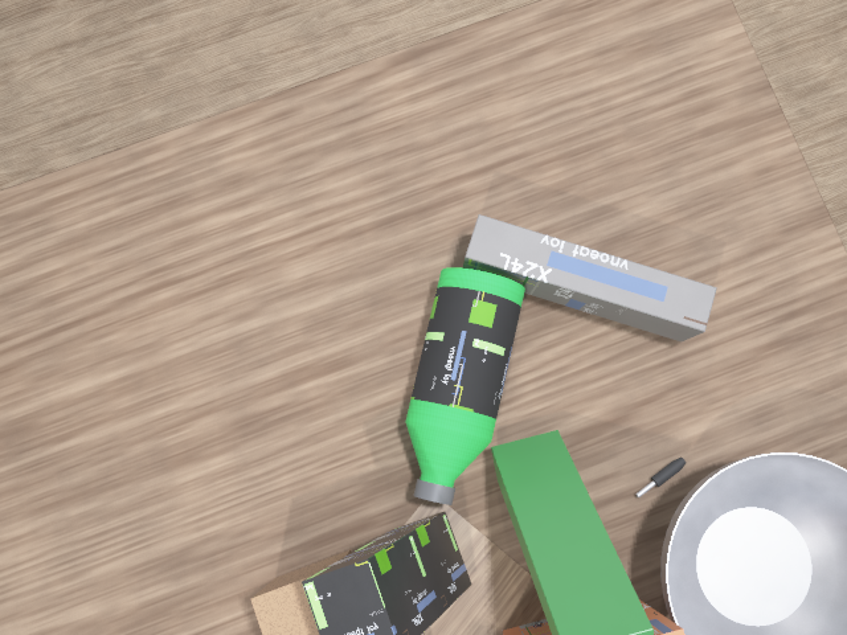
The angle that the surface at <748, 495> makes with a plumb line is 54 deg.
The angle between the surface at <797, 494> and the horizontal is 43 deg.
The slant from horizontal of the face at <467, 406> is 16 deg.
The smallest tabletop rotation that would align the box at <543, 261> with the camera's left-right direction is 18 deg.
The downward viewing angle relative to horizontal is 81 deg.
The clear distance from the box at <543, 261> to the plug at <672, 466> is 9 centimetres.
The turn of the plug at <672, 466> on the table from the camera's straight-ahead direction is 53 deg.
